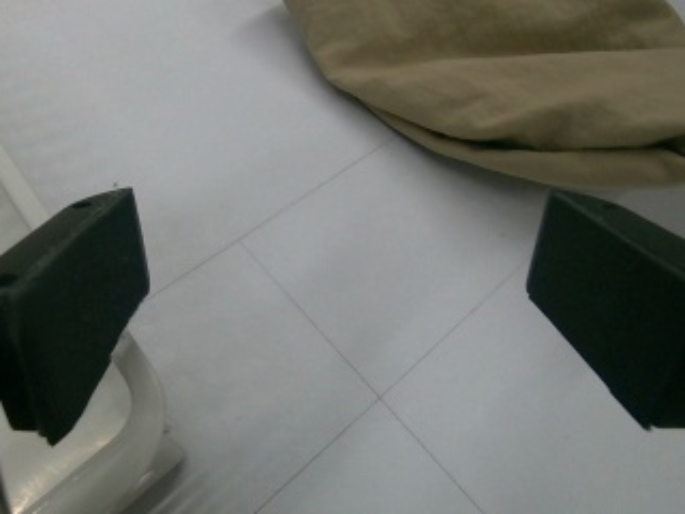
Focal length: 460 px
cloth visible? Reply YES or NO.
=> YES.
Of the spot at pixel (285,369) and the spot at pixel (587,91), which one is farther from the camera?
=> The spot at pixel (587,91).
Which of the spot at pixel (463,63) and the spot at pixel (283,311) is at the greater distance from the camera?
=> The spot at pixel (463,63).
